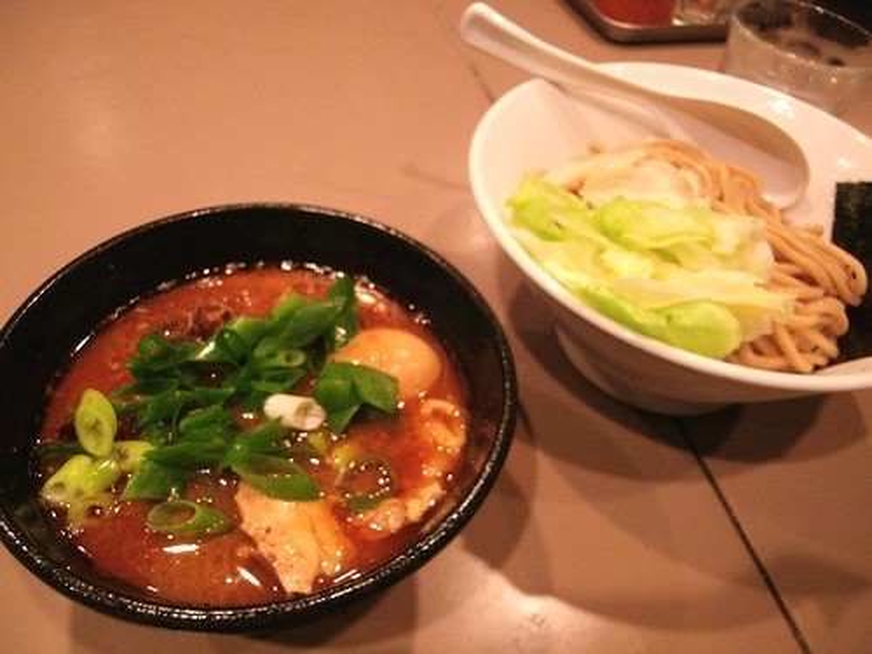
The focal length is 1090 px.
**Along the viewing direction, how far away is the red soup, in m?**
0.355 meters

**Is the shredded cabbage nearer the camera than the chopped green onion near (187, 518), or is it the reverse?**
the chopped green onion

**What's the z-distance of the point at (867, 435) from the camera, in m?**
0.428 meters

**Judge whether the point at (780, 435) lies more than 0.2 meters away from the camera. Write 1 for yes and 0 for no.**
1

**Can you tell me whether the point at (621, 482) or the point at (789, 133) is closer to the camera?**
the point at (621, 482)

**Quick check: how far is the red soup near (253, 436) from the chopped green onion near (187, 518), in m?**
0.033 meters

